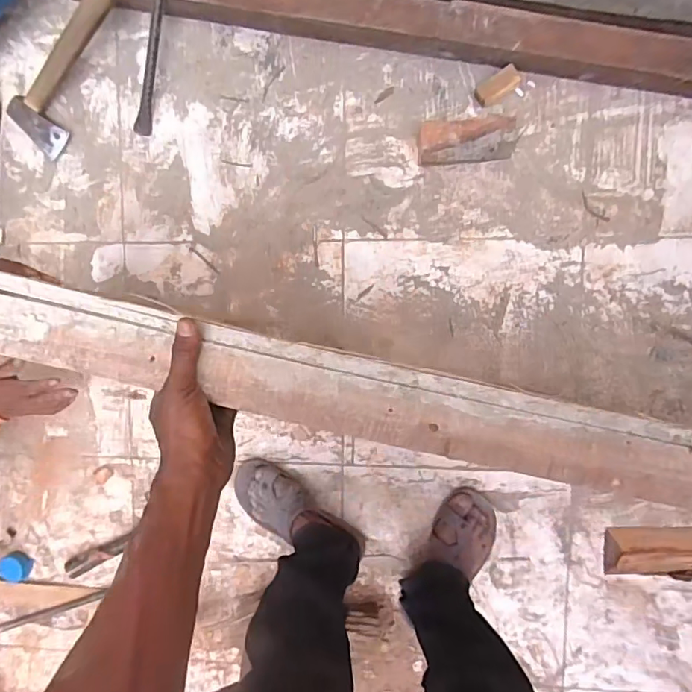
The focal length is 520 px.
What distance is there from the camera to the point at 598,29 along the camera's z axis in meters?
0.799

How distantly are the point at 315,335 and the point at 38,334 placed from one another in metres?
0.522

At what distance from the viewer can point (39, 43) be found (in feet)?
2.937

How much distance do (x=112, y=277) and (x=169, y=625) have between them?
28.10 inches

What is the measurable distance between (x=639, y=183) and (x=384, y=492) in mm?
660

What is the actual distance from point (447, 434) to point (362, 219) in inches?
20.92

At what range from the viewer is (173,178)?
90.0 centimetres

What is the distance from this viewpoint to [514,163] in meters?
0.856

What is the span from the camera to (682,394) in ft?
2.829

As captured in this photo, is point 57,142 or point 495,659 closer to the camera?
point 495,659

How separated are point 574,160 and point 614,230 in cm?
12.9

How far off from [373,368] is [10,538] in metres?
0.928

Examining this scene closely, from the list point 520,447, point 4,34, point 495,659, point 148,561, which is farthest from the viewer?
point 4,34

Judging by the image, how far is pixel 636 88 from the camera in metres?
0.840

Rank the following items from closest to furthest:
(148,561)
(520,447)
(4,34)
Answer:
(148,561)
(520,447)
(4,34)

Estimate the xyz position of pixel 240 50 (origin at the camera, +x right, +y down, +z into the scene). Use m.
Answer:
(-0.176, -0.492, 0.863)

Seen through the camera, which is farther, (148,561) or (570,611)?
(570,611)

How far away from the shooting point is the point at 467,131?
822 millimetres

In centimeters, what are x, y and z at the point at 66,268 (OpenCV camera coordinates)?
(-50.5, -14.1, 92.5)

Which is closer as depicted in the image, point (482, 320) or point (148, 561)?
point (148, 561)

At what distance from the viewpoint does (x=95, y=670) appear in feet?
1.023

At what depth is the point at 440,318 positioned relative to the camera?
897 mm

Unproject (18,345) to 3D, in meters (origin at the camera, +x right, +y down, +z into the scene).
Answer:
(-0.287, 0.000, 0.447)
